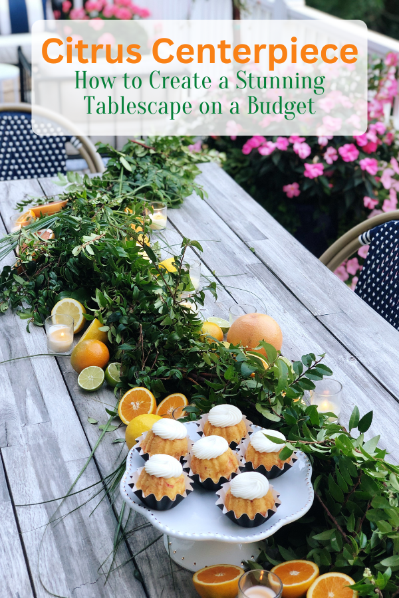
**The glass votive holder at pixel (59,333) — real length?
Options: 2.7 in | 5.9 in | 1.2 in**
2.7 in

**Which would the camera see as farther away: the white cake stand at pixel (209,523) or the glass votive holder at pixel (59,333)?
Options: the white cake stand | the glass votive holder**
the glass votive holder

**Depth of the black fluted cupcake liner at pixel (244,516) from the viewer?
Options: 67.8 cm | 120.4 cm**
120.4 cm

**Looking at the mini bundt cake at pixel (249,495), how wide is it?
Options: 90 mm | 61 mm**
61 mm

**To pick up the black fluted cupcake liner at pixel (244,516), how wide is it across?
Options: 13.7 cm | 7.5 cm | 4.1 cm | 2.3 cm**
7.5 cm

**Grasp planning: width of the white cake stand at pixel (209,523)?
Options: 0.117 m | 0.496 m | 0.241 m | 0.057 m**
0.241 m

